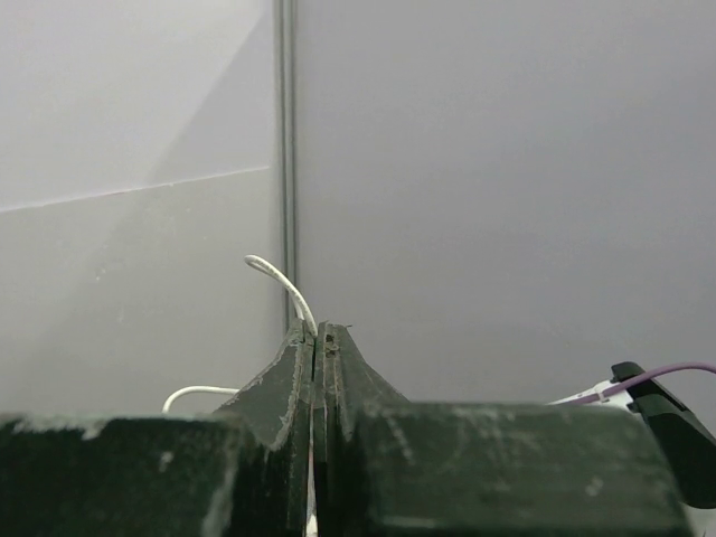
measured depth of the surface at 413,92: 87 cm.
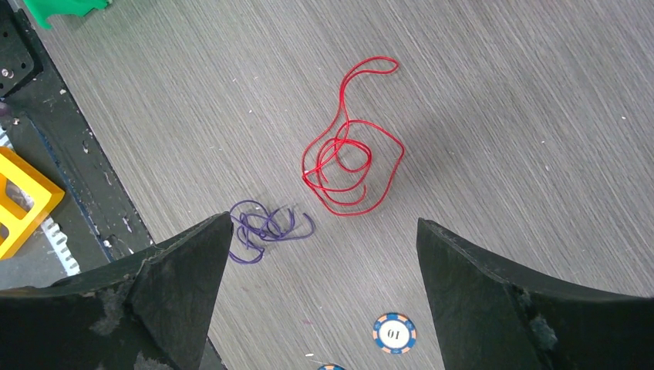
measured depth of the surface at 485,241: 29 cm.
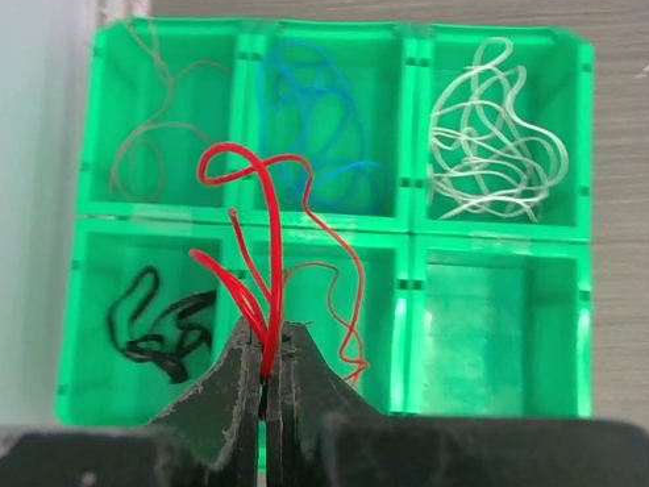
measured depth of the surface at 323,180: 48 cm.
